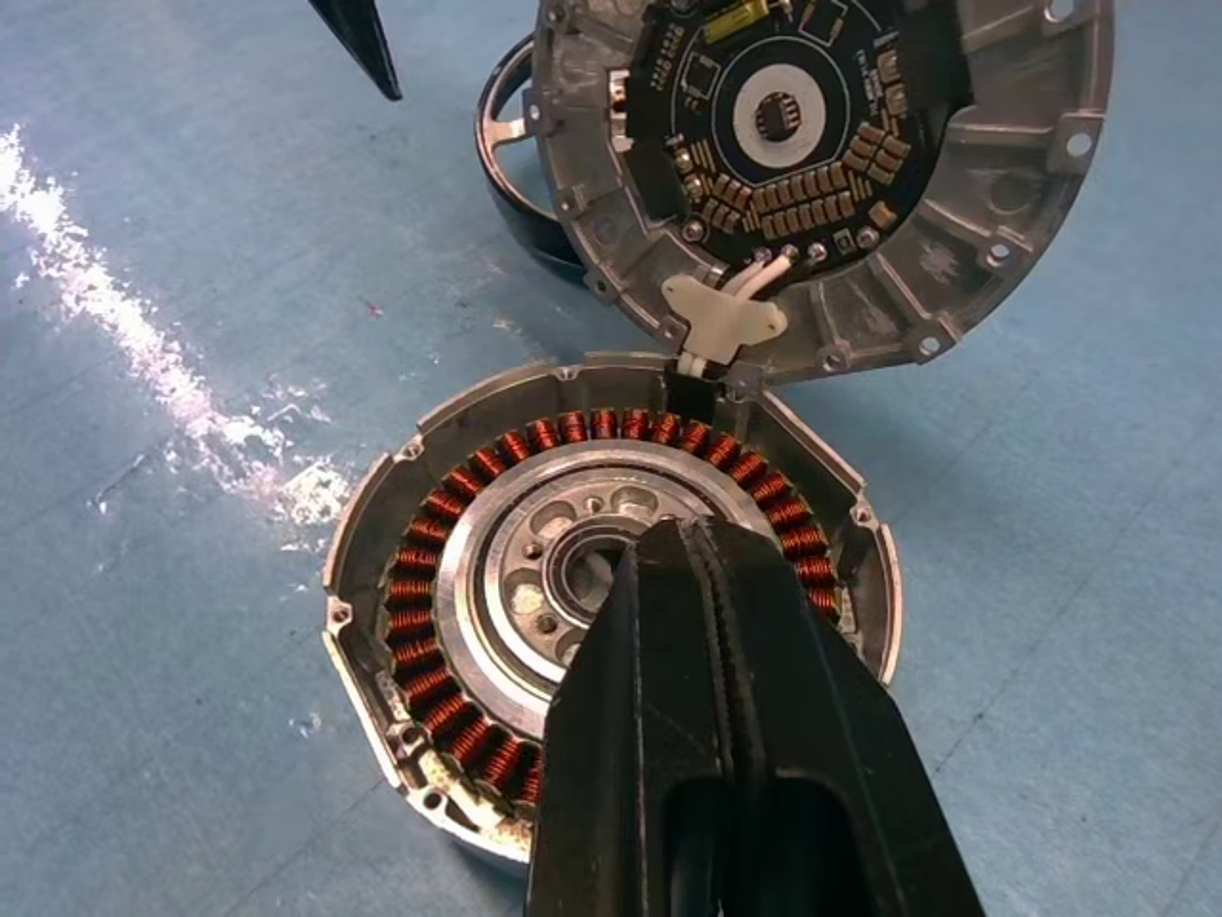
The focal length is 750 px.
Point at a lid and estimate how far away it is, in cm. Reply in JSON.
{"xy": [804, 186], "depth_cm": 13.6}
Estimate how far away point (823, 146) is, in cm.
13.1
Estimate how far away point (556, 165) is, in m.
0.15
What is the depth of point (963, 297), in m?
0.13
